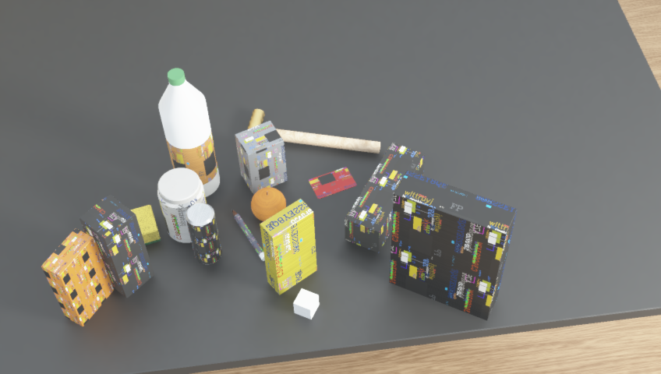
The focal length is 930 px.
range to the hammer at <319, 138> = 1.96m.
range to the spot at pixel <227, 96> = 2.07m.
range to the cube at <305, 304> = 1.70m.
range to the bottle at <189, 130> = 1.73m.
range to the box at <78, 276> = 1.63m.
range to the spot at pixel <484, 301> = 1.66m.
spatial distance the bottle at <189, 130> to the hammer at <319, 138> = 0.33m.
